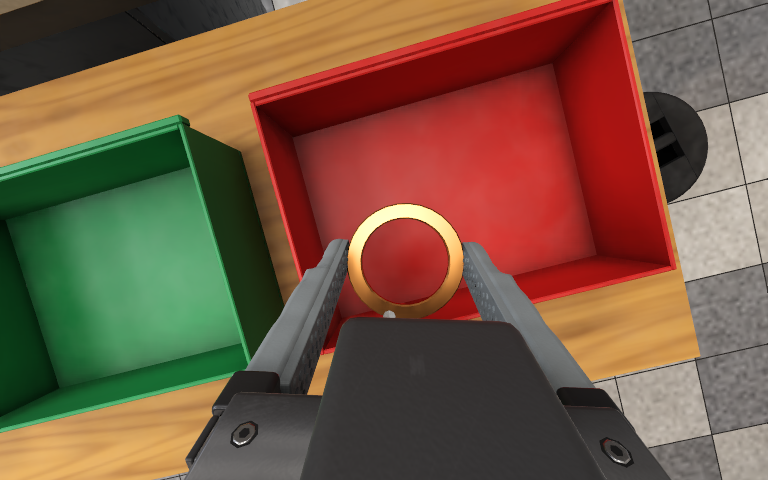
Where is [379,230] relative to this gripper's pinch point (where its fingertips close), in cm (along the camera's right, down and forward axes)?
(-1.8, -1.9, 14.6)

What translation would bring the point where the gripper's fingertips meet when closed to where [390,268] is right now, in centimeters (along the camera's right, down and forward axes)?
(-0.5, 2.4, 14.8)

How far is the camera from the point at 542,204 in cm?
30.5

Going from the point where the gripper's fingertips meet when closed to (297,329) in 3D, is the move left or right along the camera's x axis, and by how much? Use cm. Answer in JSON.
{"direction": "left", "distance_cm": 4.1}

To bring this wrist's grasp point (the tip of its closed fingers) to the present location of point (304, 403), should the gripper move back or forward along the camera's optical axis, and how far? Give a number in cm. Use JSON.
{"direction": "back", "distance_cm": 11.1}

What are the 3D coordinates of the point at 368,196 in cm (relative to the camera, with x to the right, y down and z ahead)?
(-1.7, -4.9, 31.3)

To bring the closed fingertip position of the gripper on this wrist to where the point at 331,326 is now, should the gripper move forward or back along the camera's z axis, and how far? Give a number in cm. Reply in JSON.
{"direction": "forward", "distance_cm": 10.8}

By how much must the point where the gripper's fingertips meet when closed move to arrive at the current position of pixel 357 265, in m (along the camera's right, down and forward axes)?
(-0.028, 0.007, -0.008)

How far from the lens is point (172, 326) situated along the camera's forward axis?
1.083ft

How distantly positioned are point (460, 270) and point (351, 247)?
0.064 meters

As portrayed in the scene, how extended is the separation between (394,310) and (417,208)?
0.197ft

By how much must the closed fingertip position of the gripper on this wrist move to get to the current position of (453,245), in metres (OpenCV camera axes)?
(0.027, -0.005, -0.010)

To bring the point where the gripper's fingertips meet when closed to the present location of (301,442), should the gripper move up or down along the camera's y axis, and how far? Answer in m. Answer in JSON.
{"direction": "down", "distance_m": 0.029}

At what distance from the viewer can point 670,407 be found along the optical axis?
1062 millimetres

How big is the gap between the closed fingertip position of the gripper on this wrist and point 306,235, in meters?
0.137

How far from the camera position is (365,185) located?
1.024 ft

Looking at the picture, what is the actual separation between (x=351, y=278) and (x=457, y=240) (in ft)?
0.211

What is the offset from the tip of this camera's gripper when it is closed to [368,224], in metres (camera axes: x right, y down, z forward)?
(-0.021, -0.017, -0.009)

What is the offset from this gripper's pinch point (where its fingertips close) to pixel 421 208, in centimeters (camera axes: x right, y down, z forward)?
(0.9, -2.6, -1.1)

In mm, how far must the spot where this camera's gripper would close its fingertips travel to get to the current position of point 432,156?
177
